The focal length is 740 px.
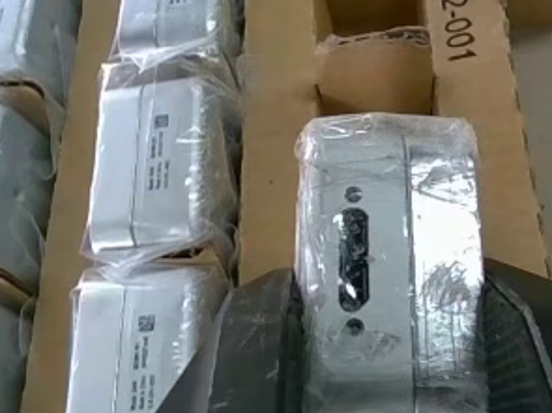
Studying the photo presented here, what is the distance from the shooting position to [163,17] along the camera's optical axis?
0.546 feet

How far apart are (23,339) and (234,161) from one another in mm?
57

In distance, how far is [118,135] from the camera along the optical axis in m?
0.153

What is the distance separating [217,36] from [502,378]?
10.8 centimetres

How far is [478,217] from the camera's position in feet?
0.311

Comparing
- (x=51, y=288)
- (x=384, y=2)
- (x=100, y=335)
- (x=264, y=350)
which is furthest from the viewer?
(x=384, y=2)

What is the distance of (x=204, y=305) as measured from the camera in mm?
135

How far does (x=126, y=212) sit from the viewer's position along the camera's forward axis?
0.474ft

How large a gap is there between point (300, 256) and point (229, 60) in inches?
3.22

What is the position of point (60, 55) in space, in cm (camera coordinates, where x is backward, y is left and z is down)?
(-18.3, 5.3, -3.7)

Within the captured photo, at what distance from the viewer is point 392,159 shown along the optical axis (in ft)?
0.313

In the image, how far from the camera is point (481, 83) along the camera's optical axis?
154mm

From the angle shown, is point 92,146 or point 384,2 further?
point 384,2

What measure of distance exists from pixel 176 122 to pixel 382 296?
7.8 cm

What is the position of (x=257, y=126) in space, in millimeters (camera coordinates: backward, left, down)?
(-165, 4, -18)

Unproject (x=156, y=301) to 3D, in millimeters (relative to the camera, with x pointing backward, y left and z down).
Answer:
(-134, 22, 18)

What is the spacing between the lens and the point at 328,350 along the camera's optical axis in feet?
0.287

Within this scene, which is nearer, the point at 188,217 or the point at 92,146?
the point at 188,217

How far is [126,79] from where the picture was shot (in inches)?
6.31

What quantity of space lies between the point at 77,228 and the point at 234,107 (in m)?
0.043

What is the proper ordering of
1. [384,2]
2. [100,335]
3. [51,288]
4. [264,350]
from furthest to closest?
[384,2]
[51,288]
[100,335]
[264,350]
